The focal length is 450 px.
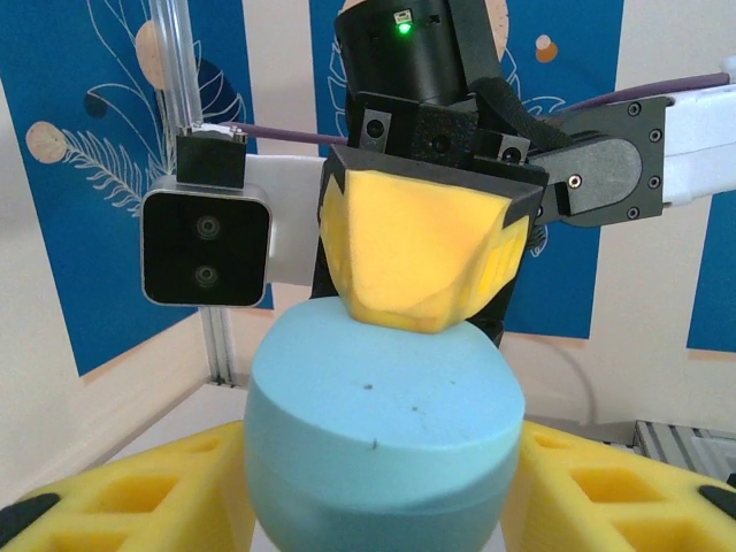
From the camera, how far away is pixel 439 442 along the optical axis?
0.06 m

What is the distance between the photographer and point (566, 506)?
0.07 metres

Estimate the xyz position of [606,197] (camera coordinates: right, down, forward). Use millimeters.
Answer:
(109, -36, 206)

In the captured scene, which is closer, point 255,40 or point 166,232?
point 166,232

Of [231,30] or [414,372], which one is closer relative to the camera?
[414,372]

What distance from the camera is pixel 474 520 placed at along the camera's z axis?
0.244 ft

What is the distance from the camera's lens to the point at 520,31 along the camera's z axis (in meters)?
0.58

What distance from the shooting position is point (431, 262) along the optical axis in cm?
8.1

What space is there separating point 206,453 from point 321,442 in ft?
0.10

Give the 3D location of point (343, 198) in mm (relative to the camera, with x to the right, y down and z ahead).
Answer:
(-5, -16, 93)

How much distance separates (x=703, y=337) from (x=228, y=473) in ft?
2.36

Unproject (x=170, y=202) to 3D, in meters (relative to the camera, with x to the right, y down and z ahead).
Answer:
(-0.065, -0.024, 0.147)

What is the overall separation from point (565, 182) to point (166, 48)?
0.73 metres

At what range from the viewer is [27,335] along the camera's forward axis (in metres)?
0.55

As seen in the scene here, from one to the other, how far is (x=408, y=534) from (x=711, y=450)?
0.73 m

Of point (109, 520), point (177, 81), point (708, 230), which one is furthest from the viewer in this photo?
point (177, 81)

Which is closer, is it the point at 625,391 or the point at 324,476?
the point at 324,476

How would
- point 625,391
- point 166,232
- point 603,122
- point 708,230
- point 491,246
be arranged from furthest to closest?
1. point 625,391
2. point 708,230
3. point 603,122
4. point 166,232
5. point 491,246

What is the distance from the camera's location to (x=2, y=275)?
20.32 inches

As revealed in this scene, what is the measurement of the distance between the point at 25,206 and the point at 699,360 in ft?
2.94

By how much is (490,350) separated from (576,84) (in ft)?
2.00

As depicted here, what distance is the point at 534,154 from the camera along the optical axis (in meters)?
0.20

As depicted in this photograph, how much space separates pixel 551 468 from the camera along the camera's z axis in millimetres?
76
